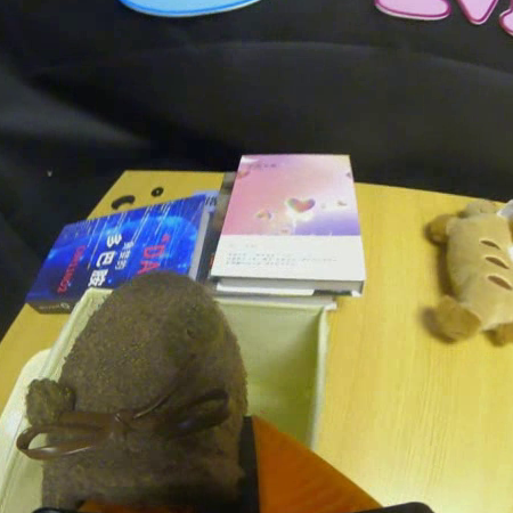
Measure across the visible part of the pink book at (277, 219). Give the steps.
Actual size ~ 16.0 cm
Endpoints: (223, 216), (359, 225)
Apparent size = sqrt((359 - 223)**2 + (225 - 216)**2) = 136 px
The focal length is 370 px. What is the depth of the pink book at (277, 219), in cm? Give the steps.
Distance = focal length * actual size / apparent size = 370 * 16.0 / 136 = 43.5 cm
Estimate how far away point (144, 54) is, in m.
0.537
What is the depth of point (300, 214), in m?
0.425
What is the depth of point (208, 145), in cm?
69.7
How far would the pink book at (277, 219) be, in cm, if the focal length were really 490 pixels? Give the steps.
Distance = focal length * actual size / apparent size = 490 * 16.0 / 136 = 57.6 cm
